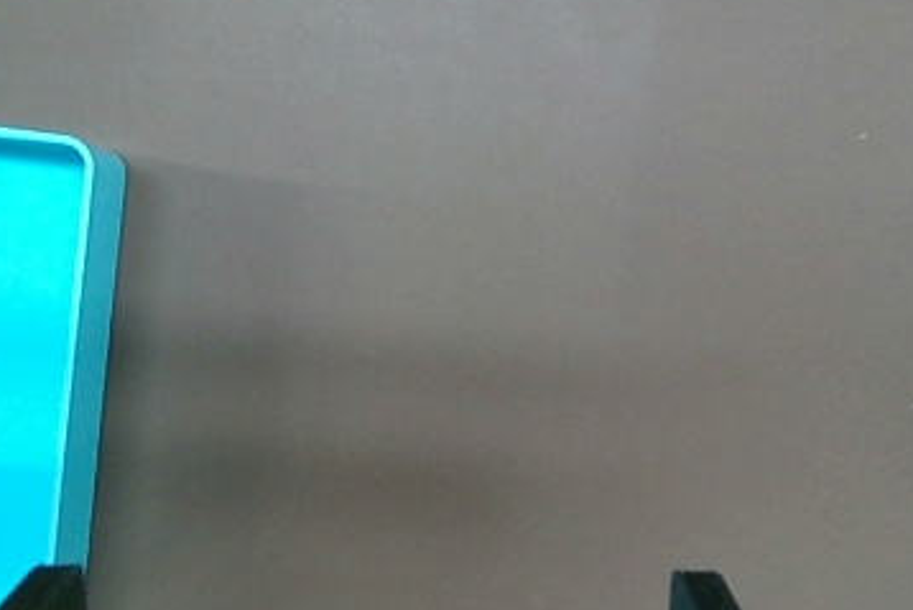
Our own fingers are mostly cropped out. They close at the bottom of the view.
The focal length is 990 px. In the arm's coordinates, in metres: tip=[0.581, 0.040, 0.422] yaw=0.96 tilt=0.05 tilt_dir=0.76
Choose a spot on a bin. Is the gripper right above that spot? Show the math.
Bin: at (90, 363)
Spot straight below the gripper: (390, 252)
Error right in the image ≈ -0.161 m
Error up in the image ≈ -0.048 m
Image right, in the arm's axes = (cos(yaw), sin(yaw)) = (cos(0.96), sin(0.96)) = (0.574, 0.819)
Image up, in the arm's axes = (-sin(yaw), cos(yaw)) = (-0.819, 0.574)
Move = error right × image right + error up × image up = -0.161 × (0.574, 0.819) + (-0.048) × (-0.819, 0.574) = (-0.053, -0.159) m
Goal = tip + move = (0.581, 0.040) + (-0.053, -0.159) = (0.528, -0.119) m
Length of the move = √((-0.053)² + (-0.159)²) = 0.168 m
Lined up (within 0.02 m)? 0.168 ≥ 0.02, so no
